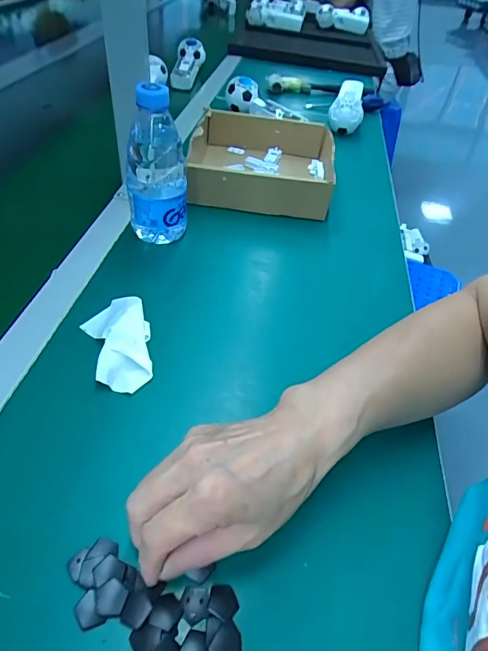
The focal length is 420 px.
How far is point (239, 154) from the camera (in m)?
0.577
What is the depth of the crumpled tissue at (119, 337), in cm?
37.5
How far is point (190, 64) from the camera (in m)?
0.897
